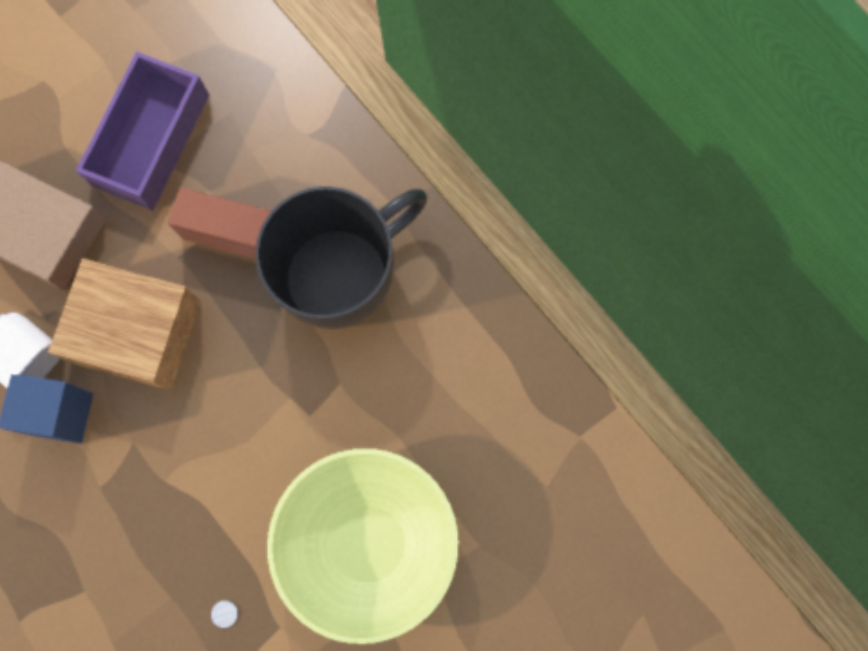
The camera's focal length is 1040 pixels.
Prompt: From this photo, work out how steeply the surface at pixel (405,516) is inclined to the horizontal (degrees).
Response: 29

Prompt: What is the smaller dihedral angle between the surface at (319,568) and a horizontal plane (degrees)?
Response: 32

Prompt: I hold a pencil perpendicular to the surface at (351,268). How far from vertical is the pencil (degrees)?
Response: 0

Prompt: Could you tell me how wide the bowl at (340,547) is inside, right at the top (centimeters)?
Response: 12.9

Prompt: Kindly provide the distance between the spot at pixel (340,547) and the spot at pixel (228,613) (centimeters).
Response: 9.5

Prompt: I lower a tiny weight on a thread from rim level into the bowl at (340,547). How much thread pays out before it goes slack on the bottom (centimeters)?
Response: 3.8

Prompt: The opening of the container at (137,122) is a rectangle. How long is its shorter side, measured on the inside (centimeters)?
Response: 4.7

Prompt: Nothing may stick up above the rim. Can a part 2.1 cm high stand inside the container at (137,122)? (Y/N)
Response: Y

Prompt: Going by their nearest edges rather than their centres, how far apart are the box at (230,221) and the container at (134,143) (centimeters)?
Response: 2.8

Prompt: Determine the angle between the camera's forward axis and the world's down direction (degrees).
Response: 12

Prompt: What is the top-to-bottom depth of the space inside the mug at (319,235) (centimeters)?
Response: 7.7

